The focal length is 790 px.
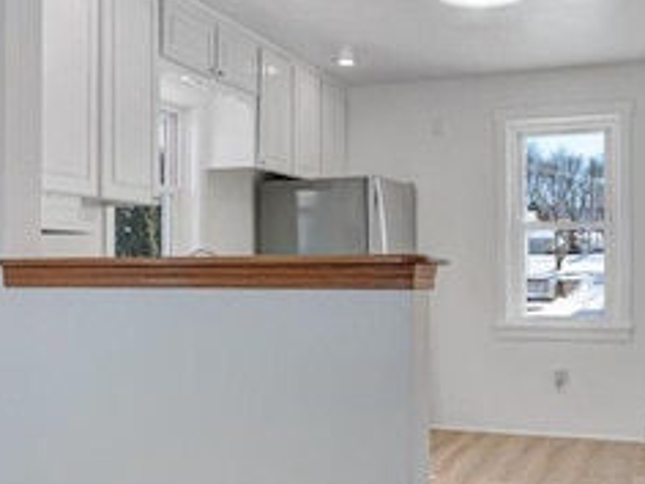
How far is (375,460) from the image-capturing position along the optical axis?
5.88 feet

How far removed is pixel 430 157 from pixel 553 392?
186 cm

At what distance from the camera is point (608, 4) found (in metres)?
3.87

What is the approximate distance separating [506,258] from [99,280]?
3750 mm

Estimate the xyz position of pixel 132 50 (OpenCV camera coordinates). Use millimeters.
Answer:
(-810, -828, 3577)

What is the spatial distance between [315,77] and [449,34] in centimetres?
116

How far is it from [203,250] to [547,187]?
246cm

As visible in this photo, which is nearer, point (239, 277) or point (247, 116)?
point (239, 277)

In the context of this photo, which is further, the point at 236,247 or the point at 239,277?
the point at 236,247

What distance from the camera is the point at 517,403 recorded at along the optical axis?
5294 mm

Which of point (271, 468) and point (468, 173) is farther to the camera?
point (468, 173)

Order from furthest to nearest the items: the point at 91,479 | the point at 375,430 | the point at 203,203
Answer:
1. the point at 203,203
2. the point at 91,479
3. the point at 375,430

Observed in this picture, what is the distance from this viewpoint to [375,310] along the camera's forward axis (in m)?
1.81

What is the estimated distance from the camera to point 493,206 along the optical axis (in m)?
5.43

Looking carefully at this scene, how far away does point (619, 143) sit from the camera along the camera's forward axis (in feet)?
16.7

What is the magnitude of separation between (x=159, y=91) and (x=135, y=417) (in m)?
2.08

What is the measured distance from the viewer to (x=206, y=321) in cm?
202

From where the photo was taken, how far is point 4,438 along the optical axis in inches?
89.1

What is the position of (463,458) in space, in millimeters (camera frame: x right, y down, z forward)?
(870, 1319, 4658)

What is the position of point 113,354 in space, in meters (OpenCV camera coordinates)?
(-0.54, 0.30, 2.13)

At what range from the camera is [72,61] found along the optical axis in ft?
10.5

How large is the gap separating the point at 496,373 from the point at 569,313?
2.17ft

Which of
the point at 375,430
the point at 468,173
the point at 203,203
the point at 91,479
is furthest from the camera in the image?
the point at 468,173
